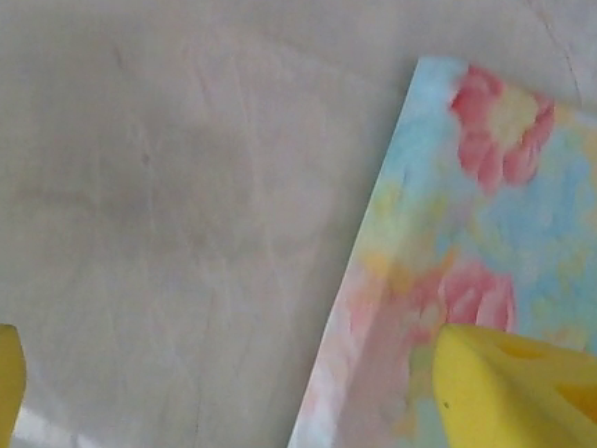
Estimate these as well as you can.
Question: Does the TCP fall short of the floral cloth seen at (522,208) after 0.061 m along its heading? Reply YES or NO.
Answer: YES

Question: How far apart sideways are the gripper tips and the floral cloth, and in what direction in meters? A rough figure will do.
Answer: 0.10 to the right

